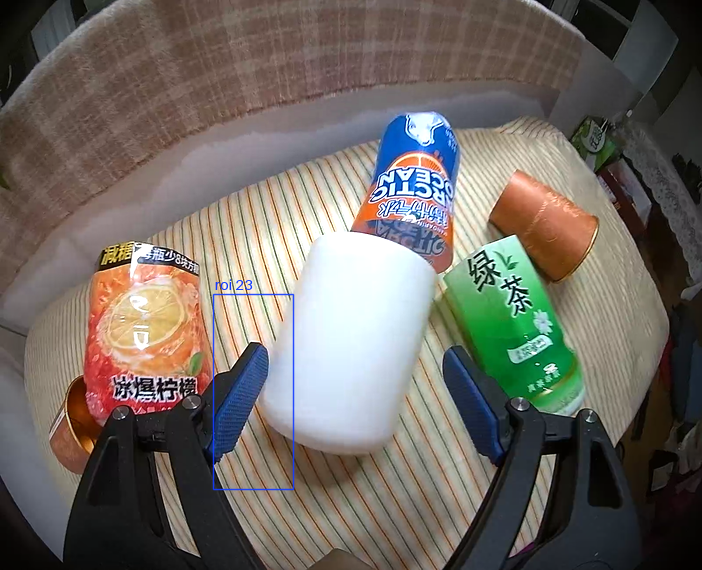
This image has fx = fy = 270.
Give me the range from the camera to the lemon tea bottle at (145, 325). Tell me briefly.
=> Around 100 mm.
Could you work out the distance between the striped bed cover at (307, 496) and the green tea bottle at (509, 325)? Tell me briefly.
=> ~164 mm
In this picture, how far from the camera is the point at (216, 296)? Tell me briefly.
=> 178 mm or so.
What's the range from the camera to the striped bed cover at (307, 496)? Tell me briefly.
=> Approximately 132 mm.
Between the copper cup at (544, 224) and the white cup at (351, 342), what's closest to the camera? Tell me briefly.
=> Looks like the white cup.
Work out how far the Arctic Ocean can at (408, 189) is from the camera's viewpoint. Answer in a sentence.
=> Its depth is about 145 mm.
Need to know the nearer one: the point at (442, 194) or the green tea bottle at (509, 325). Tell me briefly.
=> The green tea bottle at (509, 325), it seems.
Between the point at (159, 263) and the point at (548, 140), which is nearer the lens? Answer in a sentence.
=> The nearer one is the point at (159, 263).
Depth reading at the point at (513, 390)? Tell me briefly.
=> 122 mm.
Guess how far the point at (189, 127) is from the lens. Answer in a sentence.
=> The depth is 149 mm.
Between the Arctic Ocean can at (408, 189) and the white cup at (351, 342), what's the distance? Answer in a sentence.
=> It comes to 92 mm.
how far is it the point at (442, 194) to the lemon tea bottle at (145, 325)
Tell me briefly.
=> Best guess: 176 mm.
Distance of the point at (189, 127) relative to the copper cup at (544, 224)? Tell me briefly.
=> Roughly 275 mm in a straight line.
